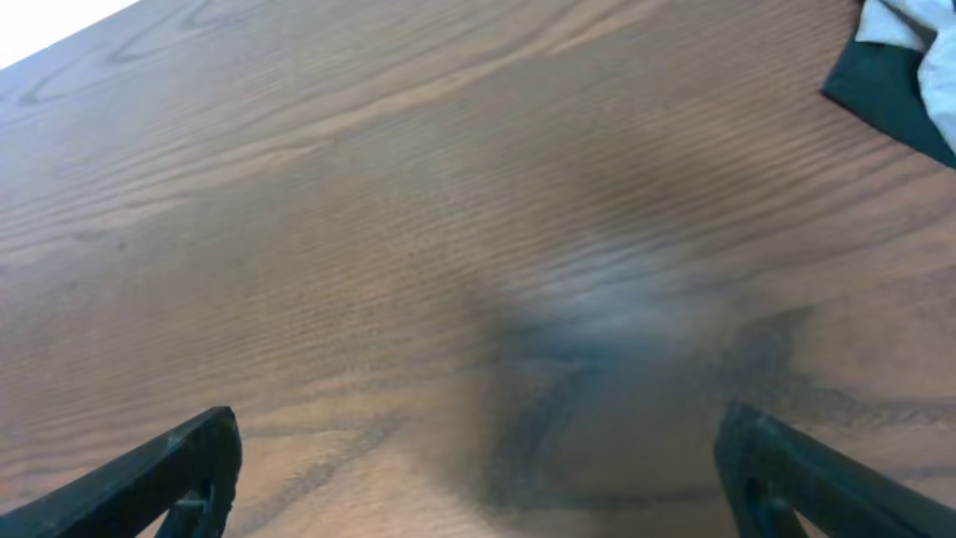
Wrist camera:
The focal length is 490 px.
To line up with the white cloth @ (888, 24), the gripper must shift right.
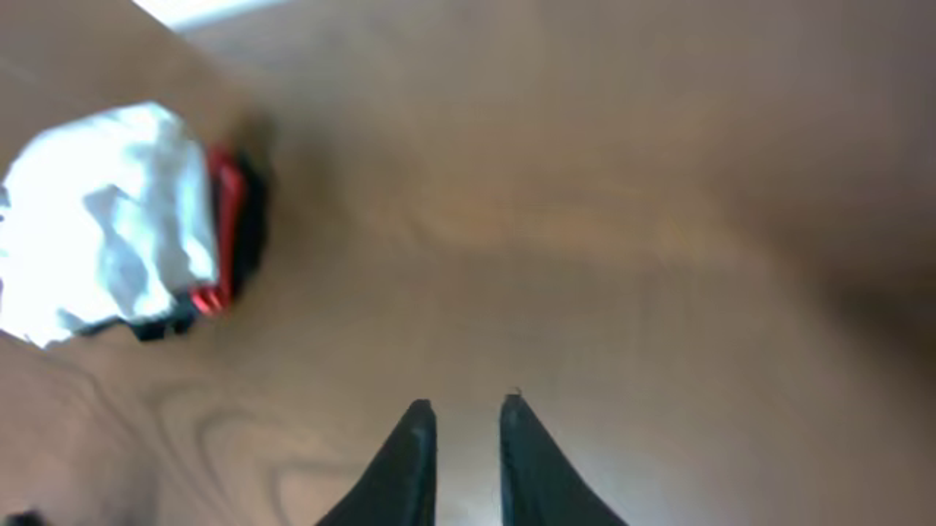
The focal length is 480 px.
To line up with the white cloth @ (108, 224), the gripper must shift left.
